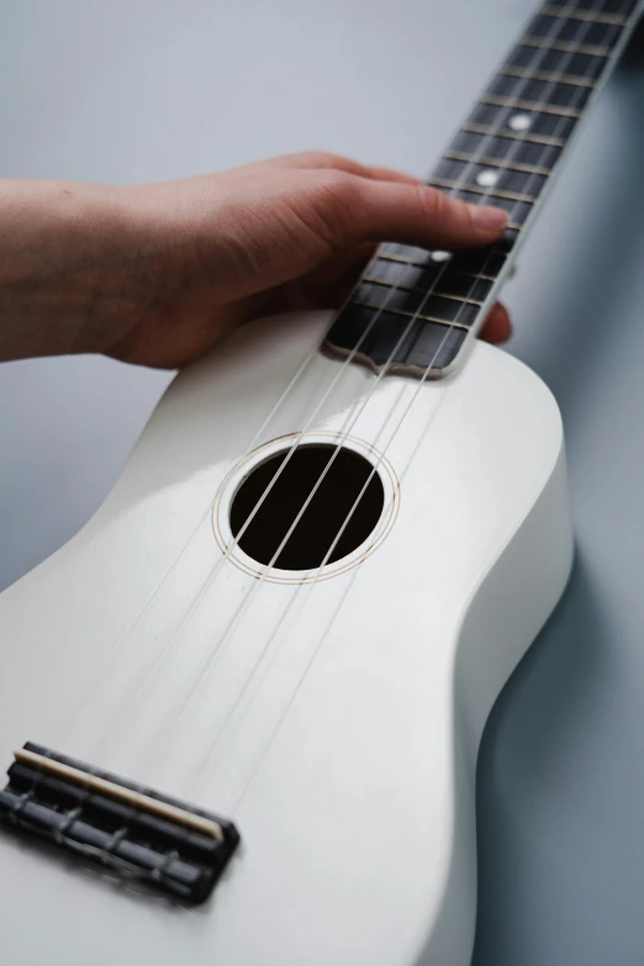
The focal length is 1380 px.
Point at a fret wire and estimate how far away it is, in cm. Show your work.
Pixel: (418, 290)
Edges: (362, 278), (481, 302)
Size in the image = sqrt((481 - 362)^2 + (302 - 278)^2) = 121 px
Actual size ≈ 4.1 cm
Depth = focal length * actual size / size in the image = 1380 * 4.1 / 121 = 46.8 cm
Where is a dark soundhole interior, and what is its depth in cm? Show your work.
Pixel: (316, 511)
Edges: (233, 533), (381, 483)
Size in the image = sqrt((381 - 233)^2 + (533 - 483)^2) = 156 px
Actual size ≈ 4.8 cm
Depth = focal length * actual size / size in the image = 1380 * 4.8 / 156 = 42.5 cm
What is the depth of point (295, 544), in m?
0.434
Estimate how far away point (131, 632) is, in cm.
37.3
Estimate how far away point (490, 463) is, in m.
0.396
